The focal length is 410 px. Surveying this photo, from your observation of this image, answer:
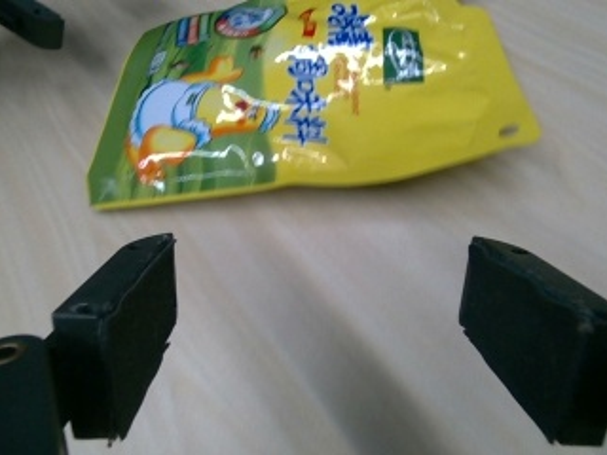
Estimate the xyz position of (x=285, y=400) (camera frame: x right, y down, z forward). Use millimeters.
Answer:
(-7, 62, 146)

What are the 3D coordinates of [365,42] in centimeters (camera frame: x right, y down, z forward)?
(3.0, -9.0, 20.3)

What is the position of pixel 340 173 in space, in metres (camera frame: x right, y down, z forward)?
(0.015, -0.023, 0.178)

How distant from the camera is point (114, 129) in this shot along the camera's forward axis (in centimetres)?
21.0

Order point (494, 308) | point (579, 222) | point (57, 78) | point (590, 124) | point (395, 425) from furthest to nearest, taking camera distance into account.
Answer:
point (57, 78) > point (590, 124) > point (579, 222) > point (395, 425) > point (494, 308)

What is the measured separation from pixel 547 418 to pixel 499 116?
0.127 m

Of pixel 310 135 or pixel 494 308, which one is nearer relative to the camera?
pixel 494 308

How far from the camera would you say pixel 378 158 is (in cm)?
17.9

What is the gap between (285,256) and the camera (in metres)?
0.175

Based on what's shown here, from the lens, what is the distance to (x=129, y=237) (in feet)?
0.634

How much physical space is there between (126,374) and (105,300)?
1.4cm

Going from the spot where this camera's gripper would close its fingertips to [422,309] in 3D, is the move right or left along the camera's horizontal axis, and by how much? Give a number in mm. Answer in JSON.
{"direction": "right", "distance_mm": 42}

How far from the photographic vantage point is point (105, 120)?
0.241 metres

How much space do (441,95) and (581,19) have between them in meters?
0.096

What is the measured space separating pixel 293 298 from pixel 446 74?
0.122 metres

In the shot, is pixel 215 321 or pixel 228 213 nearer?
pixel 215 321

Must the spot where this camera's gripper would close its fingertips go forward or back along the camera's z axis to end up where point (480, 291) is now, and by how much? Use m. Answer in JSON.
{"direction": "back", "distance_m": 0.019}

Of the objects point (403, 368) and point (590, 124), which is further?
point (590, 124)

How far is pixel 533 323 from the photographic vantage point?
0.254 feet

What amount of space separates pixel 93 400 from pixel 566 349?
3.06 inches

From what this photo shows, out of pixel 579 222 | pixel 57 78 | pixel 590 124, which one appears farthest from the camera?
pixel 57 78

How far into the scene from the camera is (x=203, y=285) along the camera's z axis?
175 millimetres

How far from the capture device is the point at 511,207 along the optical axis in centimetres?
17.0

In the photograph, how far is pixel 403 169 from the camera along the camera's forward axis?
6.77 inches

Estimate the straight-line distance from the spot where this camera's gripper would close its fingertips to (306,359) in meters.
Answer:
0.058

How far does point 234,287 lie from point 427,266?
7.8 cm

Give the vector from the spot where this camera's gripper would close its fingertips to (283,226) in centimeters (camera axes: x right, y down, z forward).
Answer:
(-1.1, -0.7, 7.0)
